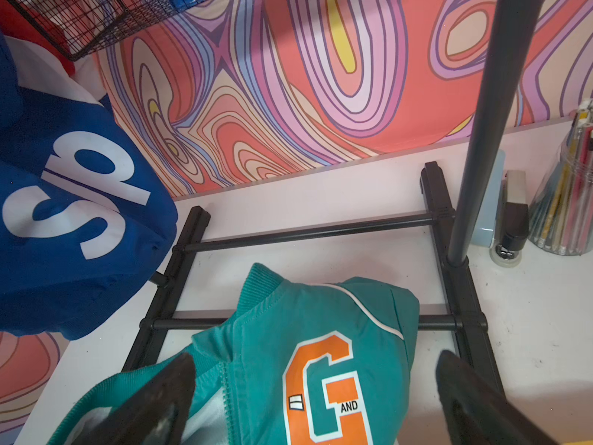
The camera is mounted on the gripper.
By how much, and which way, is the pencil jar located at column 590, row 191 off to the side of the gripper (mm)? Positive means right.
300
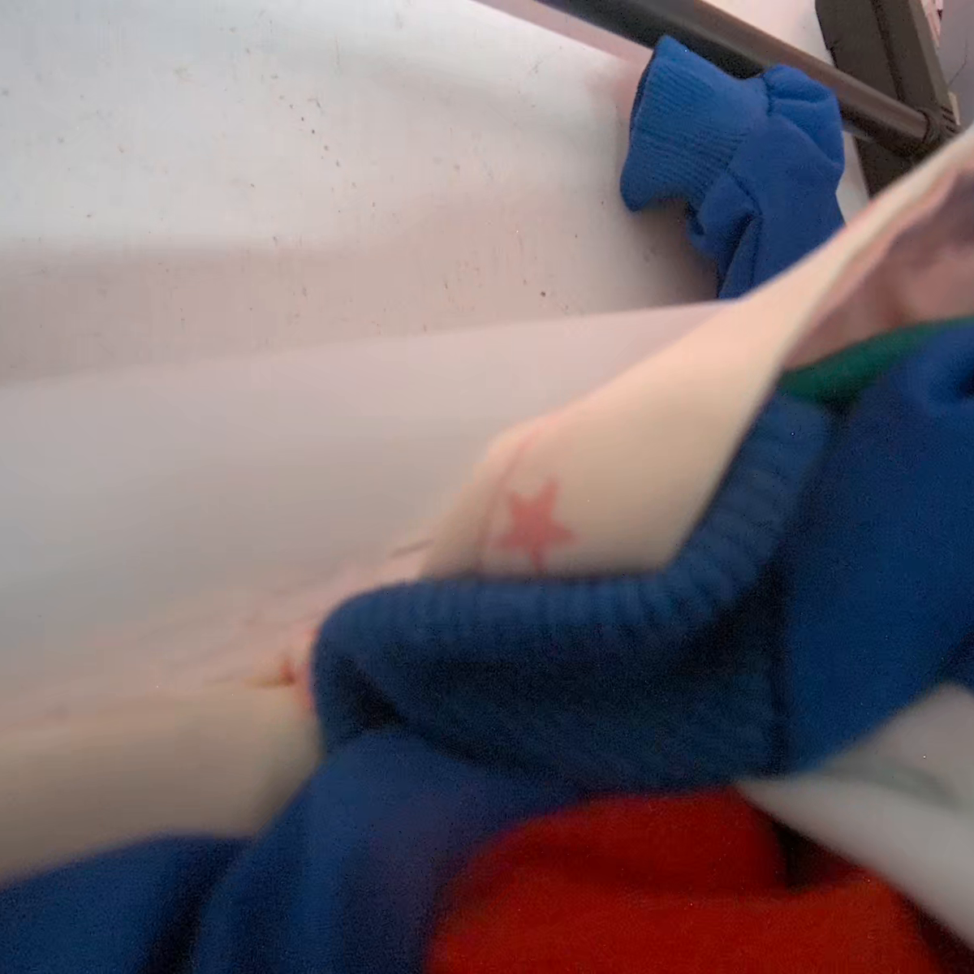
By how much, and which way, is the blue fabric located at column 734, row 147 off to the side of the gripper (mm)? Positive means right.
57
